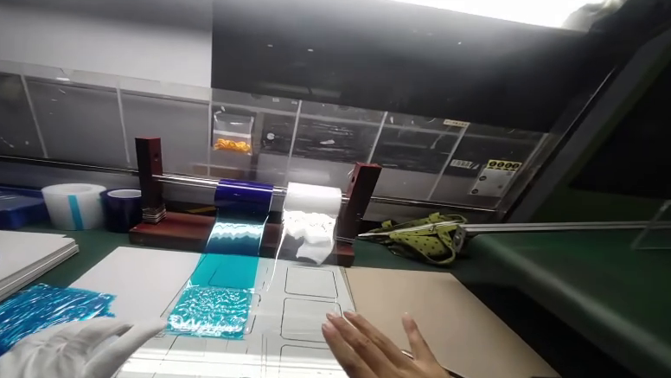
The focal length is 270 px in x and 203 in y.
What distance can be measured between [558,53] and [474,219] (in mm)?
600

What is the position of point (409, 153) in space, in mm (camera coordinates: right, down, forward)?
(199, -124, 803)

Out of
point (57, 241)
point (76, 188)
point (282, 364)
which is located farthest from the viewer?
point (76, 188)

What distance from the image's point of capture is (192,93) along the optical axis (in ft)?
2.131

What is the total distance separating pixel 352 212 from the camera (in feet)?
2.229

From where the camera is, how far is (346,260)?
0.686 metres

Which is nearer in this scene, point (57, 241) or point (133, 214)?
point (57, 241)

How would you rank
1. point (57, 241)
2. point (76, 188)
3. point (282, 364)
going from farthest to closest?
point (76, 188) > point (57, 241) > point (282, 364)

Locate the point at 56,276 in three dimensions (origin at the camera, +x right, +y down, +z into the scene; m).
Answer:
(-0.550, 0.225, 0.427)

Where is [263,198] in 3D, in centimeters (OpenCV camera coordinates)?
(-17.4, 3.2, 63.2)

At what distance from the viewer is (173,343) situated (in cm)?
34.1

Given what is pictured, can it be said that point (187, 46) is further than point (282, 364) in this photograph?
Yes

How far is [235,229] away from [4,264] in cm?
44.3

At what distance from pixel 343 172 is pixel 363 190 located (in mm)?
218

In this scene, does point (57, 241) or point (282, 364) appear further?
point (57, 241)

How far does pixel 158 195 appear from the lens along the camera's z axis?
2.026ft

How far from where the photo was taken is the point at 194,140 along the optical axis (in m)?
1.239

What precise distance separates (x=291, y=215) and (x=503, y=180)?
65.8 centimetres

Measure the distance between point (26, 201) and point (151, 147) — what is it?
1.342ft

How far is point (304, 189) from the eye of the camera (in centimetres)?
64.3

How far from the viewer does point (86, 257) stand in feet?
1.646

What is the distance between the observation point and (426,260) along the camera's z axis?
791 mm

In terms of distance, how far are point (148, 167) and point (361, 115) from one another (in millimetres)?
537
